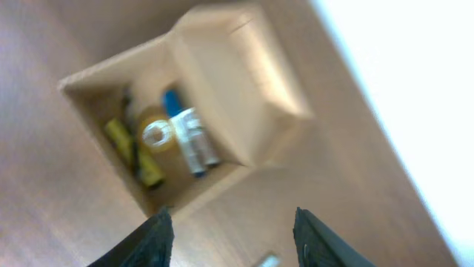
Is the tape roll seen at (155, 136) narrow enough to fit between the fingers when they open to 0.02 metres? Return a boolean. false
Using the wrist camera's axes, express the position of the yellow highlighter seen at (152, 175) relative to the tape roll seen at (155, 136) as left/right, up/down and forward/back distances. left by 0.000 metres; down by 0.057 metres; back by 0.017 metres
